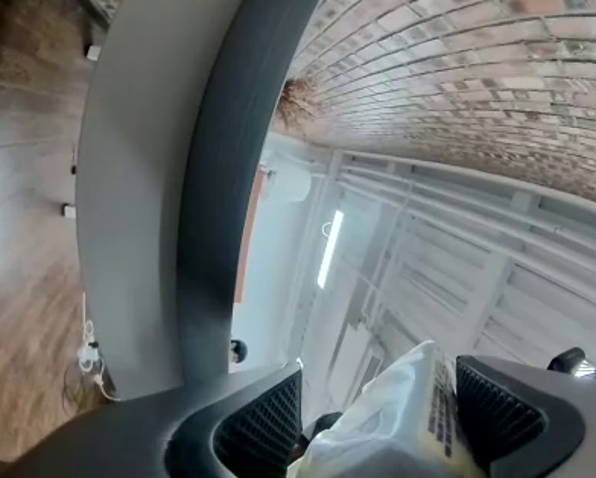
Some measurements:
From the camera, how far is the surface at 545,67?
around 8.8in
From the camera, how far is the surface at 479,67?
around 14.4in
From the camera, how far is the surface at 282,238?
around 173.8in
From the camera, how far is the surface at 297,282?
around 169.9in
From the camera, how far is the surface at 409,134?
around 48.4in
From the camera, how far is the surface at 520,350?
around 45.2in
